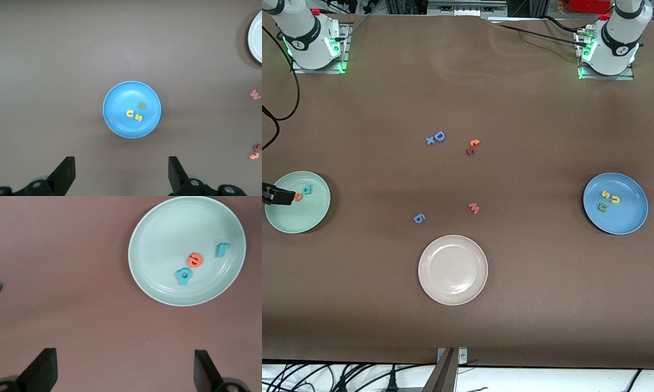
L/R of the green plate located at (187, 251) w.r.t. gripper - Right
Cam view up-or-down from the tool axis for the green plate located at (187, 251) - Up
tool tip to the green plate located at (187, 251) along axis - 0.26 m
